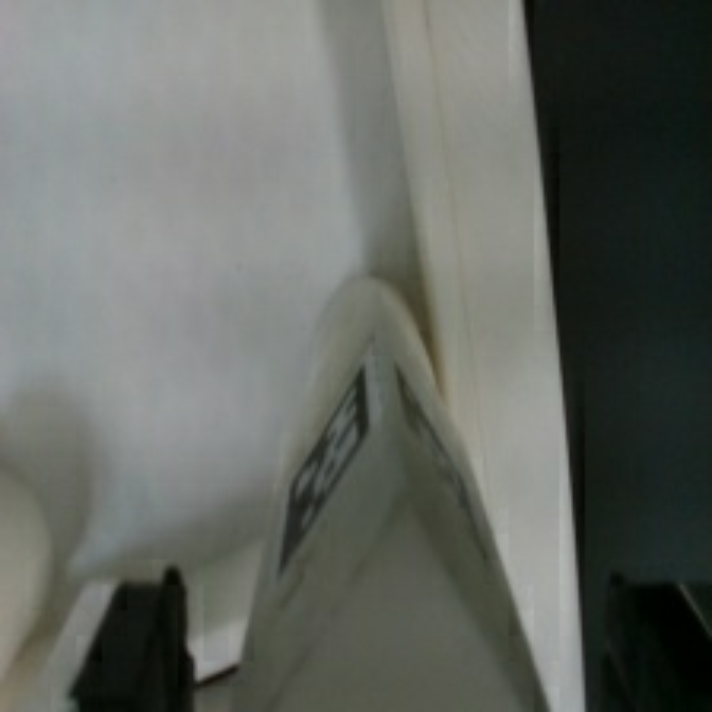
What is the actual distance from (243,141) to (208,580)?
0.076 m

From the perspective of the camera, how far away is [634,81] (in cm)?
14.3

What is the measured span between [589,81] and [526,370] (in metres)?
0.054

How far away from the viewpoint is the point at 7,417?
146mm

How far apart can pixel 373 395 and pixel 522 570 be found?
6.9 centimetres

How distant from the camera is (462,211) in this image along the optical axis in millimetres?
119

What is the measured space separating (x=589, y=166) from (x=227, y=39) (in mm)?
103

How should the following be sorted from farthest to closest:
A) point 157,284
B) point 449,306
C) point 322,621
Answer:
point 157,284
point 449,306
point 322,621

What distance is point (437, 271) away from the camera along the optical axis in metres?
0.121

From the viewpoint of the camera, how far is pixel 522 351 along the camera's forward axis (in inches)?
4.90

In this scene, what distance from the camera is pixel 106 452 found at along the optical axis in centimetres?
14.9

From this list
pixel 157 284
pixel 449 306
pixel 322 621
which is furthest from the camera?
pixel 157 284

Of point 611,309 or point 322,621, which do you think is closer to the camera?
point 322,621

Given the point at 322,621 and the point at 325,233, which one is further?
the point at 325,233

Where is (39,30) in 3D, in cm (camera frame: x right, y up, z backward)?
(-8.4, 4.7, -13.2)

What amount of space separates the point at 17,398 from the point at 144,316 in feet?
0.131

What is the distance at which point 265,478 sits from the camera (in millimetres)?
153

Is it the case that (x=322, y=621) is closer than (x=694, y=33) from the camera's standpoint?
Yes

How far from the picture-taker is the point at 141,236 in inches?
5.54

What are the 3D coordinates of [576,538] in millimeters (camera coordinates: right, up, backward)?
(70, -34, -164)

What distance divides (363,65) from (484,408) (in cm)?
6.1

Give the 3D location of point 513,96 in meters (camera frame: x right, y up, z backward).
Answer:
(0.035, 0.033, -0.115)

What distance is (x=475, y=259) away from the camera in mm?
120
